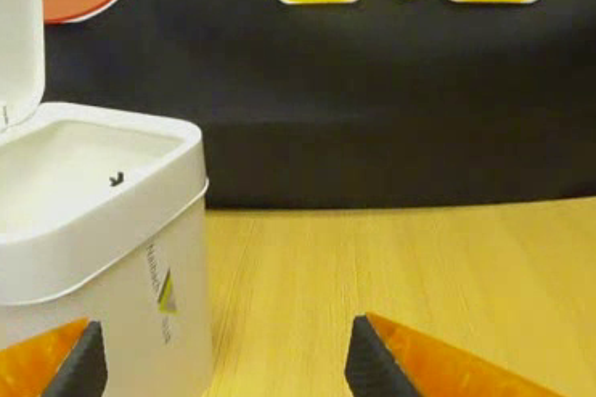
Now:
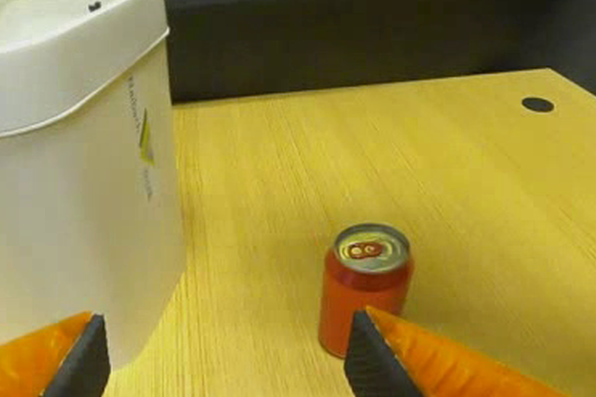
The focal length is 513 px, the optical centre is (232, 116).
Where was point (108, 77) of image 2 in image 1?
[122, 252]
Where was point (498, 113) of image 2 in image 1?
[577, 246]
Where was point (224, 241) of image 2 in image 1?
[255, 369]
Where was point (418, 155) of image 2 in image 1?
[480, 293]
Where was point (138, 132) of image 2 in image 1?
[159, 289]
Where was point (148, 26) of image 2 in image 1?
[177, 193]
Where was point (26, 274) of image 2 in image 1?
hidden
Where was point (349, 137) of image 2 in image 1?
[414, 266]
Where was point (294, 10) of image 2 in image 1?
[377, 127]
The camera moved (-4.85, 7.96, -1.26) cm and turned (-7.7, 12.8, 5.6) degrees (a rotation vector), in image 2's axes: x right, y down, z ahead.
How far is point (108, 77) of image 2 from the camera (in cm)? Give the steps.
Match in image 1: (122, 252)
Lens distortion: too large to triangulate
Depth ≈ 26.7 cm
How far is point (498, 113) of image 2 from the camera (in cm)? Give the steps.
Match in image 1: (577, 246)
Lens distortion: too large to triangulate
Depth ≈ 68.0 cm
